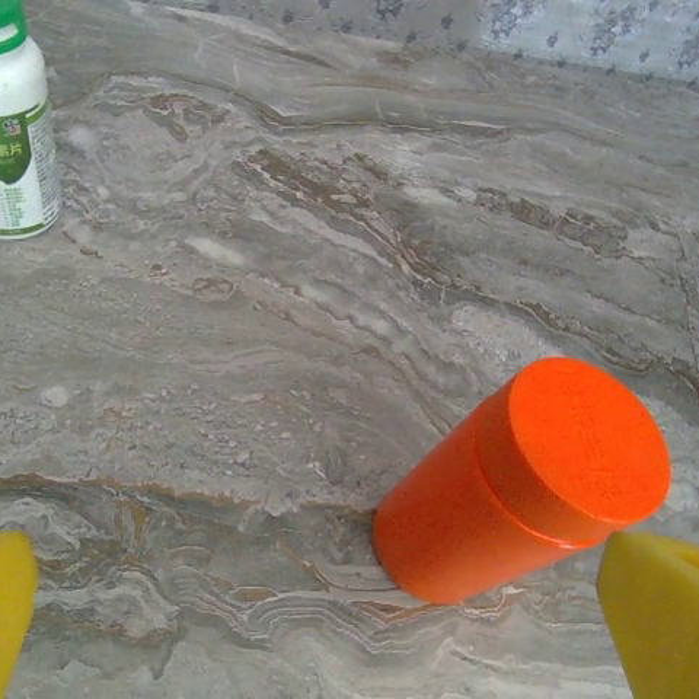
Would you mind estimating how wide the orange bottle is? -> Something like 4.9cm.
